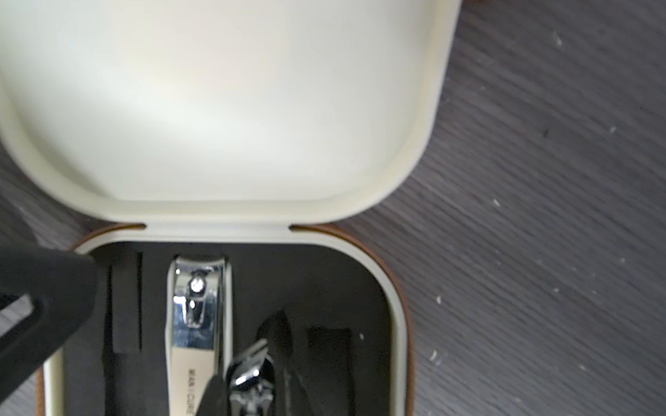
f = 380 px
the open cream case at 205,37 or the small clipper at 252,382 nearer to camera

the open cream case

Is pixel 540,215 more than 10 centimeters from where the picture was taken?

yes

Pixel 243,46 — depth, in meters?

0.072 meters

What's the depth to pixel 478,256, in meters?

0.131 meters

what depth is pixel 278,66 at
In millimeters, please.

76 millimeters

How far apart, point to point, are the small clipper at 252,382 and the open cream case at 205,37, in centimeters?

7.3 centimeters

